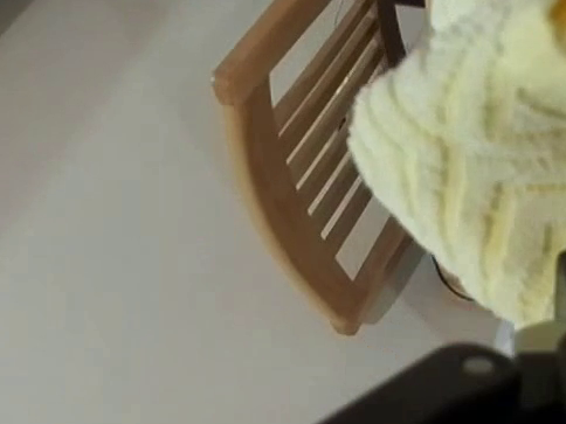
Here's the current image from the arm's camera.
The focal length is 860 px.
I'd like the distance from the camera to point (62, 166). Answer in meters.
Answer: 1.53
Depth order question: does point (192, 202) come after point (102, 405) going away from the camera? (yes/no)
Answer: Yes.
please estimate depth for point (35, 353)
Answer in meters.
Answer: 1.31
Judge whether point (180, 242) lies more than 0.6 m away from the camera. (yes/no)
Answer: Yes.
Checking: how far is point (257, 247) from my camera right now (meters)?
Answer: 1.34
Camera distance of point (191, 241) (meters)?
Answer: 1.38
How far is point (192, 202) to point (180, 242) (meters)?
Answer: 0.08
